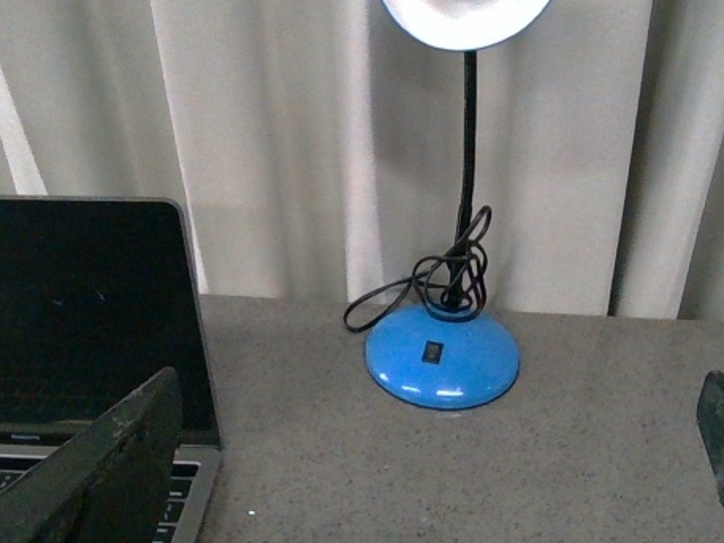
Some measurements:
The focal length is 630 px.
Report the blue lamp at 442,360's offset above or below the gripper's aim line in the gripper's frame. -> Down 11.1 in.
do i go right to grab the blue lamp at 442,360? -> Yes.
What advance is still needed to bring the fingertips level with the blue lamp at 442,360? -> ~13.3 in.
